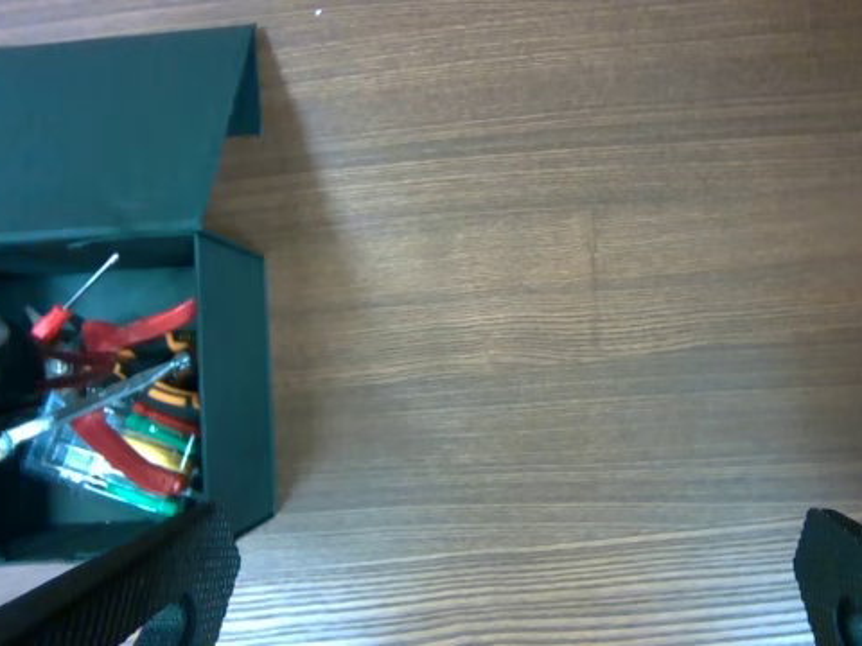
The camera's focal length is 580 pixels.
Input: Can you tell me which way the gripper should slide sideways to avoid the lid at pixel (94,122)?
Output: right
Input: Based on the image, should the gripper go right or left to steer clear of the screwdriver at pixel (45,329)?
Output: right
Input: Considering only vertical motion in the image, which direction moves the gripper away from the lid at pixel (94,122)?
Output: down
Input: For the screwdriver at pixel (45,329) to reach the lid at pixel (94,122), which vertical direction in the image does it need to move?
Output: up
